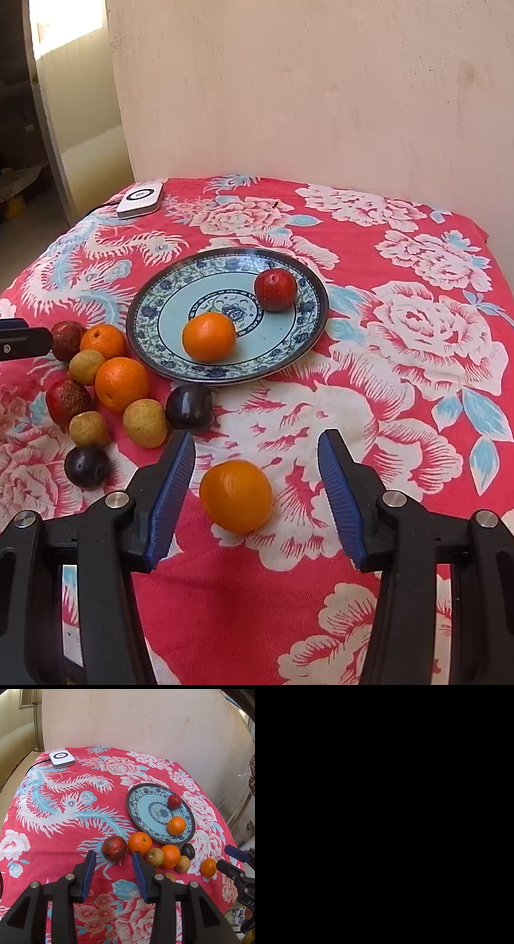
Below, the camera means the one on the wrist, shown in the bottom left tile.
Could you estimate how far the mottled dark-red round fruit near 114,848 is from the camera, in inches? ~5.3 inches.
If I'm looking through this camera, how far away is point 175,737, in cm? ~39.1 centimeters.
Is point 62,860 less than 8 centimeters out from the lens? No.
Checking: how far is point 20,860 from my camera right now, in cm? ~10.8 centimeters.
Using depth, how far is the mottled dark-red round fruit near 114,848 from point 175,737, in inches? ~19.5 inches.
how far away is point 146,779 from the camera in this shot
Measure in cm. ~30.4 centimeters.
